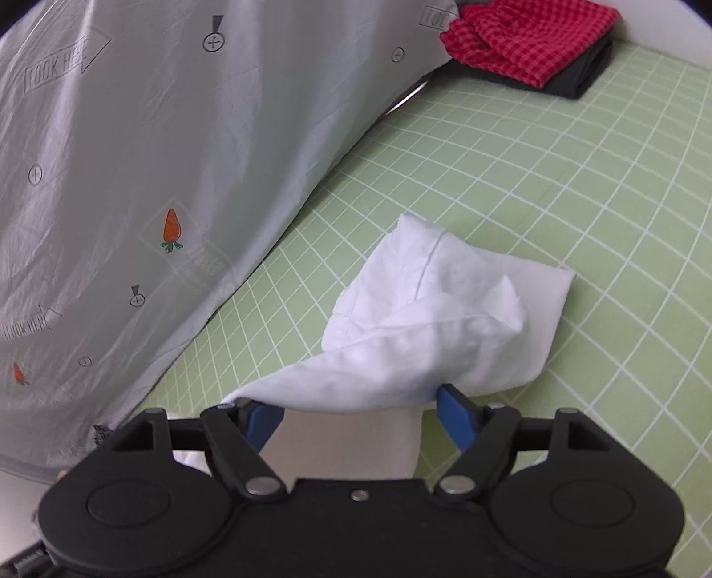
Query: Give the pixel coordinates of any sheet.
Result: (155, 133)
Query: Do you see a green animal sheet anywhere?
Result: no
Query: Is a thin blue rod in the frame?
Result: no
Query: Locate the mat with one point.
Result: (600, 222)
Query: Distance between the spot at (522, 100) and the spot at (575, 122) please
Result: 10.0 cm
